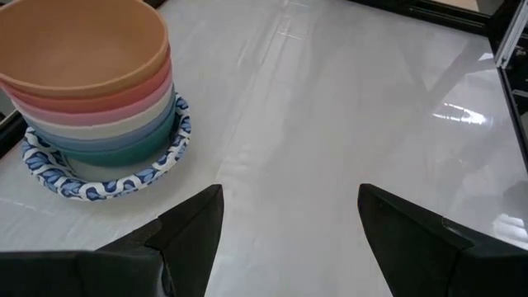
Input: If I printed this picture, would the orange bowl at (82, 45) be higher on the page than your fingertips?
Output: Yes.
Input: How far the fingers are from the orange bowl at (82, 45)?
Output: Looks like 32.8 cm.
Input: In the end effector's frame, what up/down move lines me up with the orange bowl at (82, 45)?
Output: Move the gripper 6.7 cm up.
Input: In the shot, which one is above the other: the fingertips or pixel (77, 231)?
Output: In the shot, the fingertips are above pixel (77, 231).
